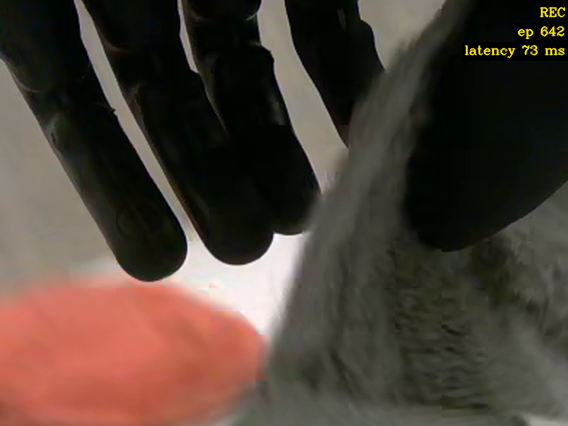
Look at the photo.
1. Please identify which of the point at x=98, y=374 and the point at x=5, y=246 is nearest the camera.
The point at x=98, y=374 is nearer the lens.
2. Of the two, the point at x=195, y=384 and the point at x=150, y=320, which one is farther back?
The point at x=150, y=320 is deeper.
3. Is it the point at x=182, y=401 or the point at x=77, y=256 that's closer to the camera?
The point at x=182, y=401 is the nearer one.
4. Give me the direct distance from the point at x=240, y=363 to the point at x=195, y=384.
They're about 0.031 m apart.
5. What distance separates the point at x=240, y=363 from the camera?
Maybe 0.344 m.
